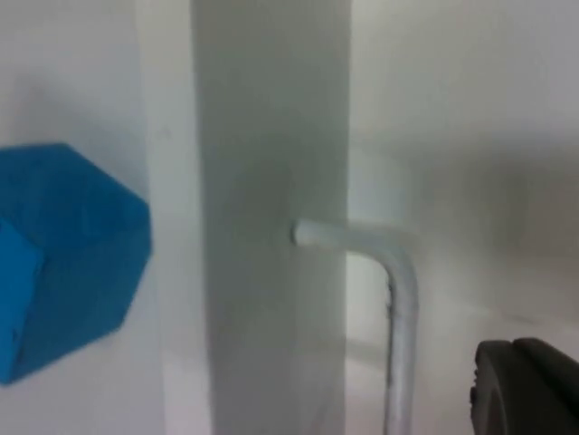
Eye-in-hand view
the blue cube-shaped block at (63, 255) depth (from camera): 0.16 m.
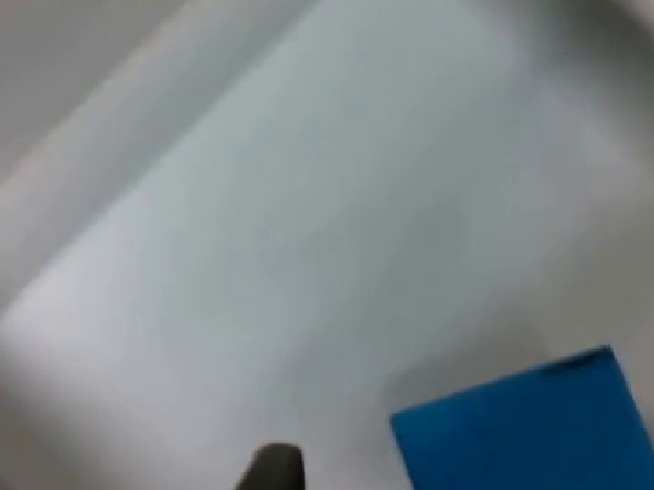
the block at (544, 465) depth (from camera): 0.16 m.
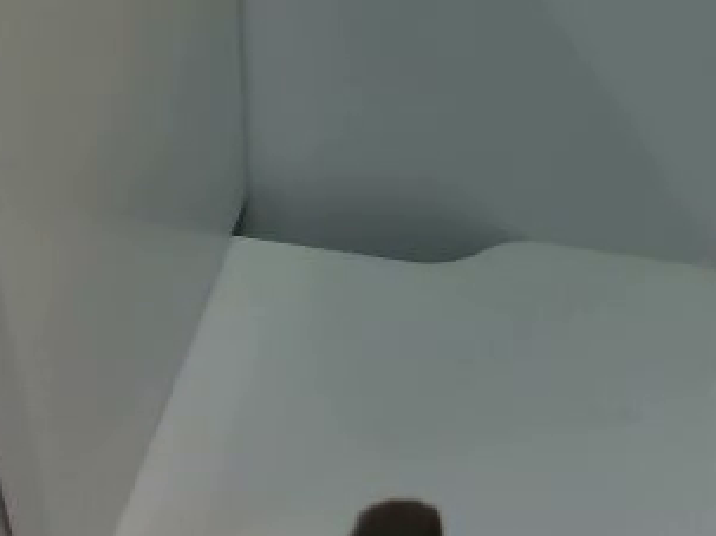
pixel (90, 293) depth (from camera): 0.53 m.
